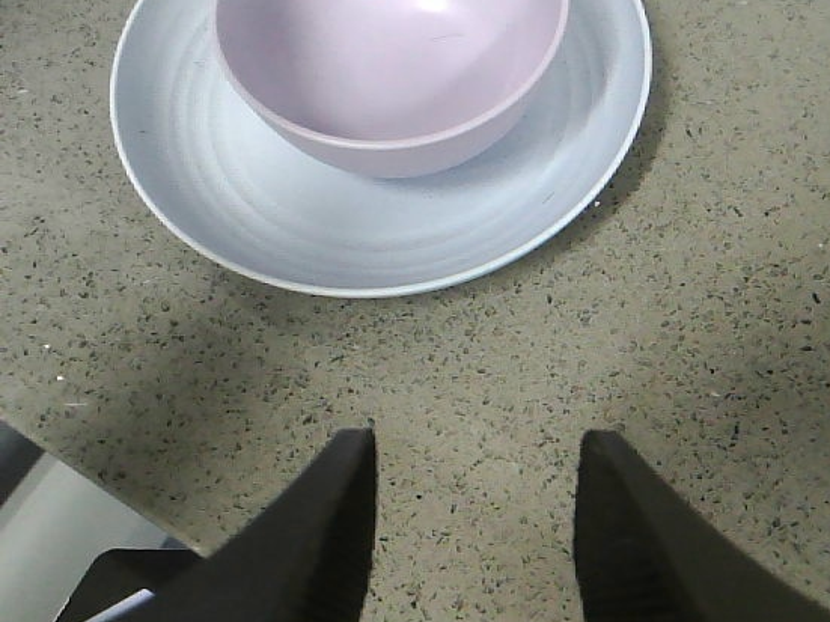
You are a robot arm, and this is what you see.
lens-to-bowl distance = 33 centimeters
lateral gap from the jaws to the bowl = Left by 4 centimeters
